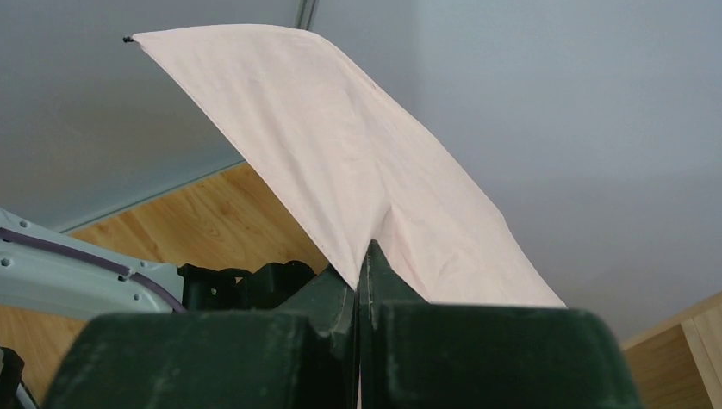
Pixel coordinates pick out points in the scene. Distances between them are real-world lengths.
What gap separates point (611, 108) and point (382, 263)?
65.1cm

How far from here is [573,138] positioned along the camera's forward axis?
2.117 feet

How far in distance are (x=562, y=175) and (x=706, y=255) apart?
247 millimetres

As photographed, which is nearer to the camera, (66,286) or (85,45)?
(66,286)

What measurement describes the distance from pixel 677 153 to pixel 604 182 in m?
0.11

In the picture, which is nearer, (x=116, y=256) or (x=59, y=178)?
(x=116, y=256)

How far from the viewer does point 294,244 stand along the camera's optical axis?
2.825 feet

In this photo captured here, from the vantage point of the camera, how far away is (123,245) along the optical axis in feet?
2.35

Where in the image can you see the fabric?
[342, 152]

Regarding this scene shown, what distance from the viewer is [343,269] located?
0.10m

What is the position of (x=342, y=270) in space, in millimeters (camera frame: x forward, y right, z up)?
(105, -5, -19)

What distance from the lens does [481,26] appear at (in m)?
0.66

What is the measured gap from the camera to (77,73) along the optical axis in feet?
1.90

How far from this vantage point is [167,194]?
833mm

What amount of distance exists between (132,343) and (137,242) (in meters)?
0.82

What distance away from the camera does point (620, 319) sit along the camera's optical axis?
2.368 ft

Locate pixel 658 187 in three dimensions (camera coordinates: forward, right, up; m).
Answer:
(0.599, 0.485, 0.028)

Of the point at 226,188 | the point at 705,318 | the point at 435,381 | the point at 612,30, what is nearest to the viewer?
the point at 435,381
